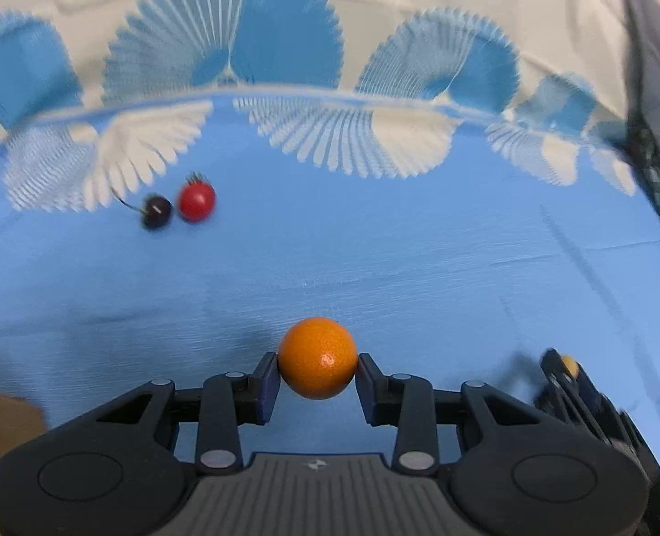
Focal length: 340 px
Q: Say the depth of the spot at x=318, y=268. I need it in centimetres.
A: 25.7 centimetres
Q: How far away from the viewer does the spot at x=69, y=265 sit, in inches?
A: 8.4 inches
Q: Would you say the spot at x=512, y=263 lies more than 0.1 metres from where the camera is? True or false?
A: True
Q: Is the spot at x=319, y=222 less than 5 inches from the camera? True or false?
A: False
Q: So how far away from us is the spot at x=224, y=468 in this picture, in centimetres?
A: 5.5 centimetres
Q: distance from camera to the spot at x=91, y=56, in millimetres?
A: 231 millimetres
